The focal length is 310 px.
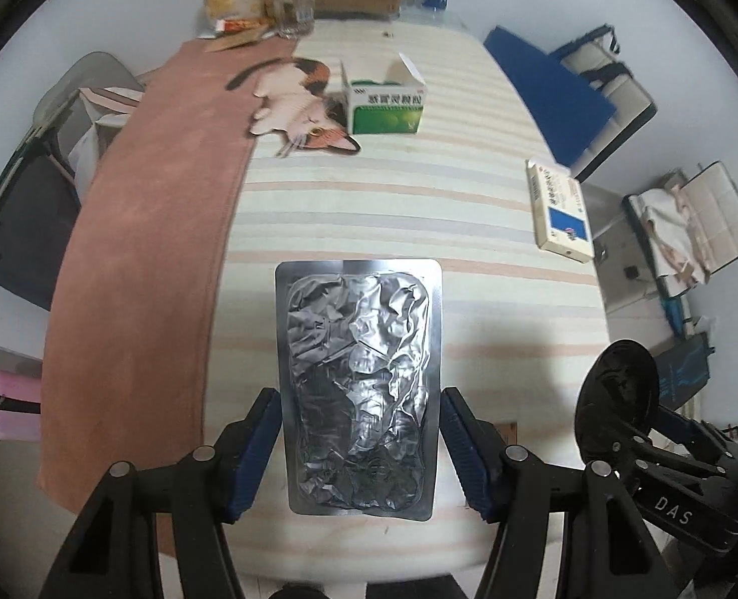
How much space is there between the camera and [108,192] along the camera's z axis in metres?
0.284

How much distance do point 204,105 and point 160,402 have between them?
1.354 ft

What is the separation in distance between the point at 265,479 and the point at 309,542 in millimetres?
68

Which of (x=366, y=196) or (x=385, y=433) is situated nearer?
(x=385, y=433)

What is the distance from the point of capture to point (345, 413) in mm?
119

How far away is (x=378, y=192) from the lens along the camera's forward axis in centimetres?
31.1

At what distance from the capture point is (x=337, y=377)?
0.386ft

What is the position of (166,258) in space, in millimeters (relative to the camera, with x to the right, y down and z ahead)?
(-206, -44, 263)

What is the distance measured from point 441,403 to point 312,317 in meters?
0.063

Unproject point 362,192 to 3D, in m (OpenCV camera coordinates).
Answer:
(-0.007, -0.112, 0.309)

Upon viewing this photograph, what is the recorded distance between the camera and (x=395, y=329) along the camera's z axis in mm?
119

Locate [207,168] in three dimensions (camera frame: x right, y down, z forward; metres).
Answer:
(-0.190, -0.159, 0.305)

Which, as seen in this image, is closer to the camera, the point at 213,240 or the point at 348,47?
the point at 213,240

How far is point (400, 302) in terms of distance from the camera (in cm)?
11.9

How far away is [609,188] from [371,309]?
187.6 cm

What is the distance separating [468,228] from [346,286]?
9.16 inches

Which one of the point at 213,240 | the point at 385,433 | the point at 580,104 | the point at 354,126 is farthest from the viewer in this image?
the point at 580,104

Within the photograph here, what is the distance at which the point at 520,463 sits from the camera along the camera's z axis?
0.223 feet

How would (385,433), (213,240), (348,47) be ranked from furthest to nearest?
(348,47), (213,240), (385,433)

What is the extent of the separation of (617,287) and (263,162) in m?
1.648

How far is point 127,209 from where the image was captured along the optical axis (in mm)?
278

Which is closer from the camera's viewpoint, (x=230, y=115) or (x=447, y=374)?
(x=447, y=374)

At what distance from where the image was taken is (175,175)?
29.9 centimetres
